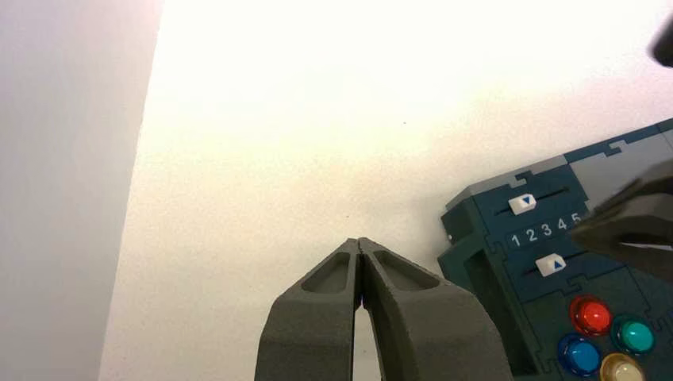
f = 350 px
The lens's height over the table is 395 mm.
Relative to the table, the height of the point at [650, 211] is 216 mm.
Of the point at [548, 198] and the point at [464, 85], the point at [548, 198] is higher.
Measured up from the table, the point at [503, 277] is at 88 mm.
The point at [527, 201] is 102 mm above the table.
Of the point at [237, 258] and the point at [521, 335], the point at [521, 335] is higher.
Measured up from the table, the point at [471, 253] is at 88 mm.
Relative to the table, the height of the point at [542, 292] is 88 mm.
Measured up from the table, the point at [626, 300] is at 88 mm.
